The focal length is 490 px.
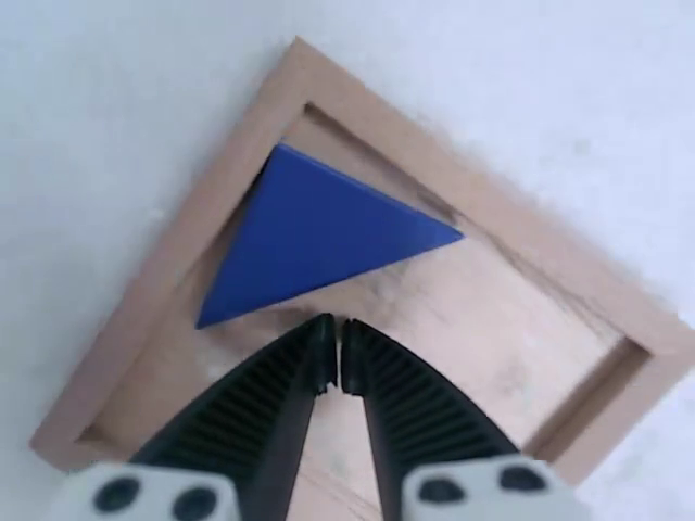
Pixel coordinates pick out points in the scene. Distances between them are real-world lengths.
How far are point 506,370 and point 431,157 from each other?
0.210 ft

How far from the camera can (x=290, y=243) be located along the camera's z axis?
0.423ft

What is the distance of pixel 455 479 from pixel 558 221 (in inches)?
3.62

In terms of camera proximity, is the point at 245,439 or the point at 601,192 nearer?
the point at 245,439

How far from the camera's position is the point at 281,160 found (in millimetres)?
124

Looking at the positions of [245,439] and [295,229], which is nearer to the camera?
[245,439]

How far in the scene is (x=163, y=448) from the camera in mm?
85

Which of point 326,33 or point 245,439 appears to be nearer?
point 245,439

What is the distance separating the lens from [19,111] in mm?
136

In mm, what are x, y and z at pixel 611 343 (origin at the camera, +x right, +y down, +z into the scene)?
(75, 25, 137)

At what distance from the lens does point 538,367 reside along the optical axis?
13.9 cm

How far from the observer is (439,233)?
0.127m

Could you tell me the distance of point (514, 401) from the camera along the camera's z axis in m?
0.141

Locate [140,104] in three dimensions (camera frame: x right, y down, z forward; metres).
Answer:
(-0.055, -0.041, 0.137)

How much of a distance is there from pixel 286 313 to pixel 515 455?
0.074 metres

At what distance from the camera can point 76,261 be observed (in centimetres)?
14.2

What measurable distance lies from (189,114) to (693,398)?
0.169m

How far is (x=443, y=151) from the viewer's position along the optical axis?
0.412 feet

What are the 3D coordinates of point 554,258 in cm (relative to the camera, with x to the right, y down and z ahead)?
(5.6, 0.2, 12.9)

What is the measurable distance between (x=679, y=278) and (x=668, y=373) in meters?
0.029

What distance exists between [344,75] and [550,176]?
65mm
